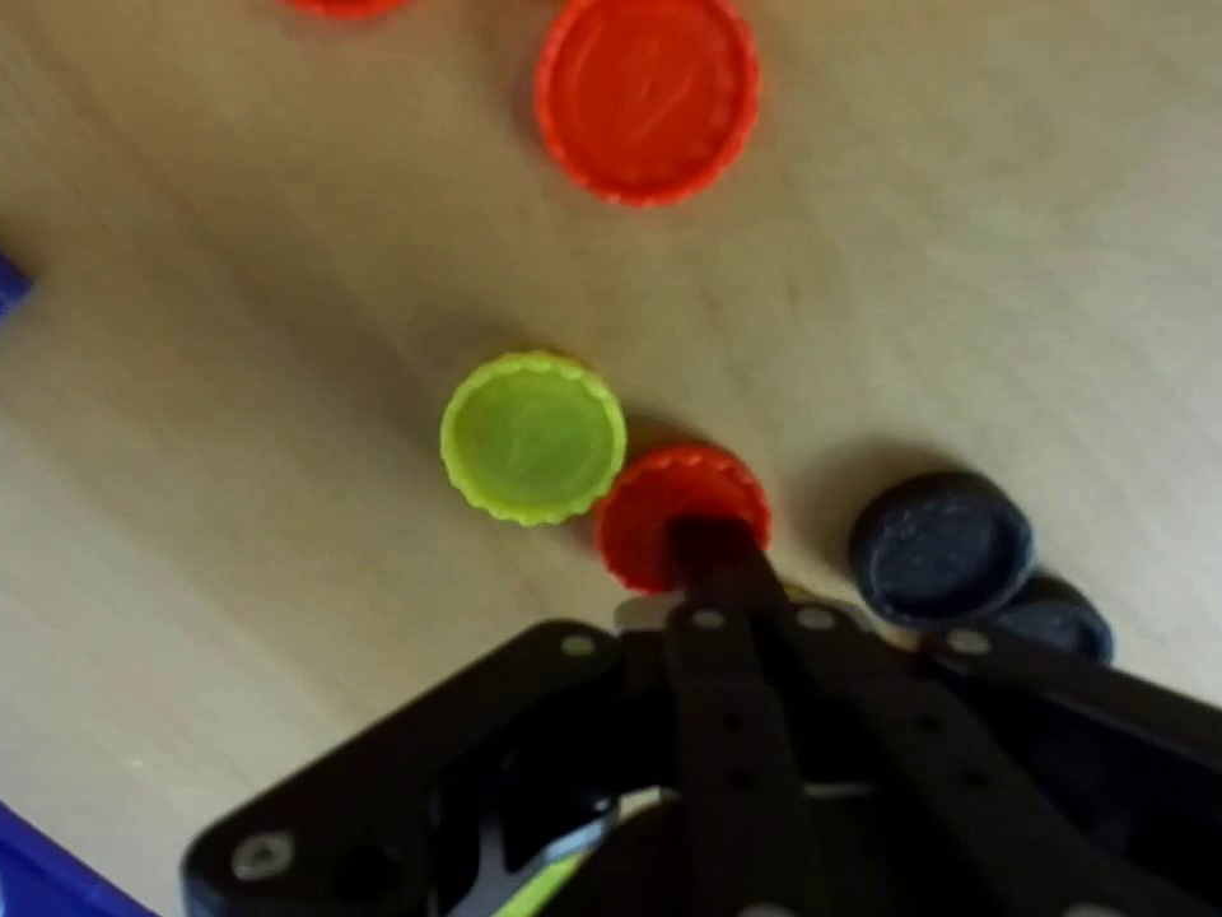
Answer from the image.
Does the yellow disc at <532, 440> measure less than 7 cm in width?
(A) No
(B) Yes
B
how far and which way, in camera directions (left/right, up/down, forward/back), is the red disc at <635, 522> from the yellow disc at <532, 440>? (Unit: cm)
Right 1.8 cm, down 1.5 cm and forward 0.7 cm
